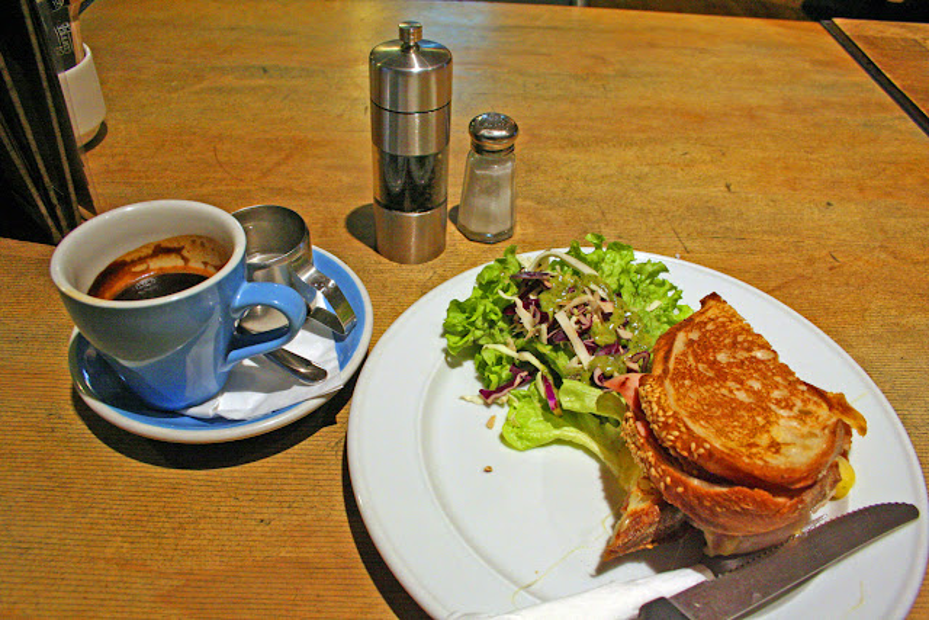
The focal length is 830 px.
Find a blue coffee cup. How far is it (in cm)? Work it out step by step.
Location: (179, 320)
Endpoints: (66, 238), (269, 352)
Span in pixels = √((269 - 66)² + (352 - 238)²) = 233 px
True span ≈ 11.2 cm
Distance from the camera = focal length · true span / span in pixels = 830 · 11.2 / 233 = 39.9 cm
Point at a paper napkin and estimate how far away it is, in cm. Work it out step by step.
Location: (273, 381)
Endpoints: (182, 413), (336, 353)
Span in pixels = √((336 - 182)² + (413 - 353)²) = 165 px
True span ≈ 8.6 cm
Distance from the camera = focal length · true span / span in pixels = 830 · 8.6 / 165 = 43.3 cm
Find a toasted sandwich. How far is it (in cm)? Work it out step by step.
Location: (729, 439)
Endpoints: (709, 552), (758, 334)
Span in pixels = √((758 - 709)² + (552 - 334)²) = 223 px
True span ≈ 10.5 cm
Distance from the camera = focal length · true span / span in pixels = 830 · 10.5 / 223 = 39.1 cm
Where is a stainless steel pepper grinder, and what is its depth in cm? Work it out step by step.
Location: (410, 144)
Endpoints: (410, 22), (410, 263)
Span in pixels = 263 - 22 = 241 px
True span ≈ 14.8 cm
Distance from the camera = focal length · true span / span in pixels = 830 · 14.8 / 241 = 51.0 cm
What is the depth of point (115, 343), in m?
0.380
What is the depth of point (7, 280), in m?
0.511
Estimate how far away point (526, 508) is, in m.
0.402
